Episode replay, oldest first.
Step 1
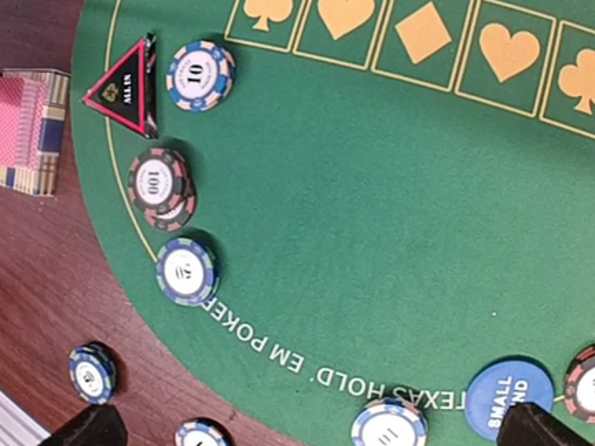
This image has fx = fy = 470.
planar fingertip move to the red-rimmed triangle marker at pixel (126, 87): Left 114 mm / up 37 mm.
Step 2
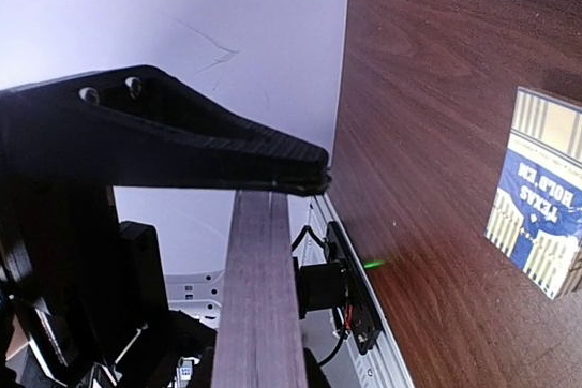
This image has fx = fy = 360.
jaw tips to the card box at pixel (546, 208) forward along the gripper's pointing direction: 56 mm.
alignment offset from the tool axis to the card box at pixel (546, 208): Right 143 mm / up 16 mm.
